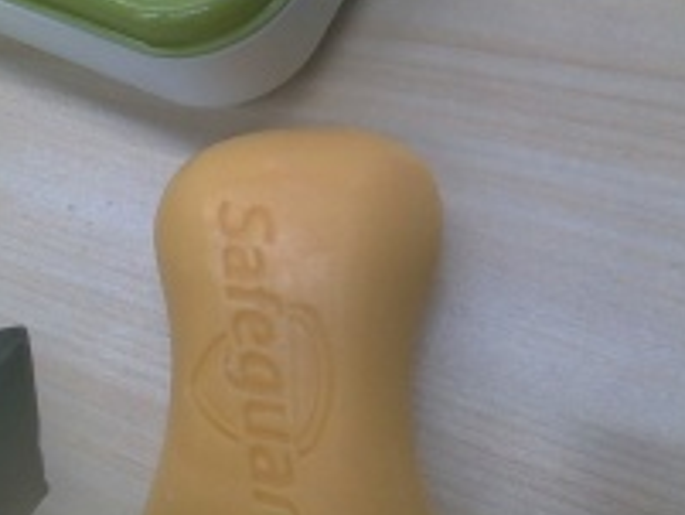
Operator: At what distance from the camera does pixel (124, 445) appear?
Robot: I'd say 0.144 metres.
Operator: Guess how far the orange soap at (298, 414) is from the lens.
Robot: Its depth is about 0.109 metres.
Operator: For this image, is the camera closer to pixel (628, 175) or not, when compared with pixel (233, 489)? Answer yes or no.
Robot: no
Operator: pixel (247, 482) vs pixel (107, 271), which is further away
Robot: Pixel (107, 271) lies farther out.
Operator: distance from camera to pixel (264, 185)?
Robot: Looks like 0.124 metres.
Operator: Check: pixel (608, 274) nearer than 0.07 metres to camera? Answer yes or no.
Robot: no
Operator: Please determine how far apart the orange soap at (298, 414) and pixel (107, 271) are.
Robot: I get 0.067 metres.
